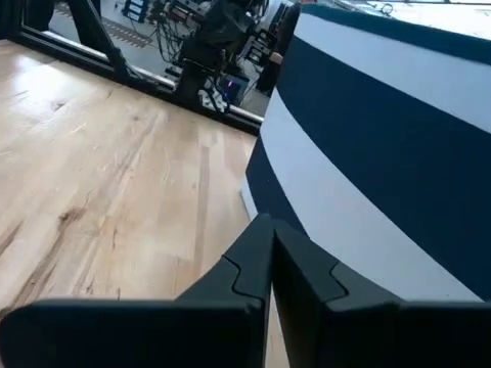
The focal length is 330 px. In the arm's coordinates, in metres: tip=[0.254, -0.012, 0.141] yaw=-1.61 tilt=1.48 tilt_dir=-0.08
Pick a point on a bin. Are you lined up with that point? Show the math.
Bin: pixel (420, 153)
Spot straight below the gripper: below the image
Offset right in the image ≈ 0.089 m
Offset up in the image ≈ 0.090 m
Image right, in the arm's axes = (cos(yaw), sin(yaw)) = (cos(-1.61), sin(-1.61)) = (-0.039, -0.999)
Image up, in the arm's axes = (-sin(yaw), cos(yaw)) = (0.999, -0.039)
Move = offset right × image right + offset up × image up = 0.089 × (-0.039, -0.999) + 0.090 × (0.999, -0.039) = (0.086, -0.092) m
Goal = tip + move = (0.254, -0.012) + (0.086, -0.092) = (0.340, -0.104) m
Length of the move = √(0.086² + (-0.092)²) = 0.126 m
Lined up (within 0.02 m)? 0.126 ≥ 0.02, so no
